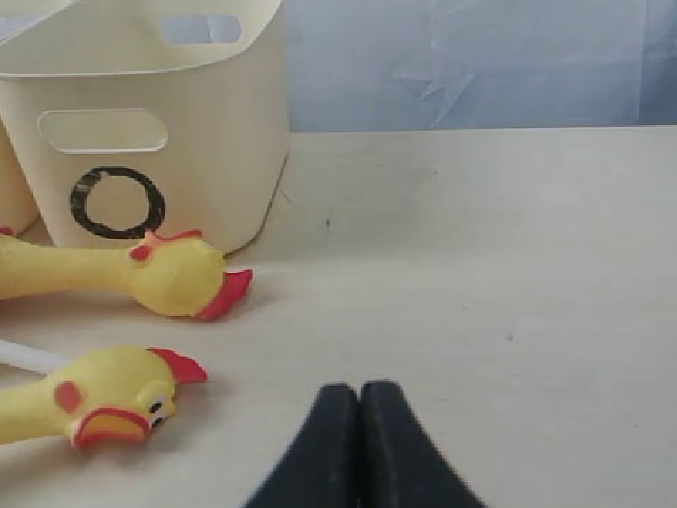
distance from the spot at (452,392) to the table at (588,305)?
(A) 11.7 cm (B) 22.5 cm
(A)
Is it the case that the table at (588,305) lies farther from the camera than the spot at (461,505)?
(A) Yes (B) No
(A)
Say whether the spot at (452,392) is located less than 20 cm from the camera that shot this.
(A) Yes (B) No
(B)
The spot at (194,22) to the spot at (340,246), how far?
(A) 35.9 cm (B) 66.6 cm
(A)
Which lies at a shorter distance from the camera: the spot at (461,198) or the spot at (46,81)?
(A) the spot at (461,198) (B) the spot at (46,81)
(B)
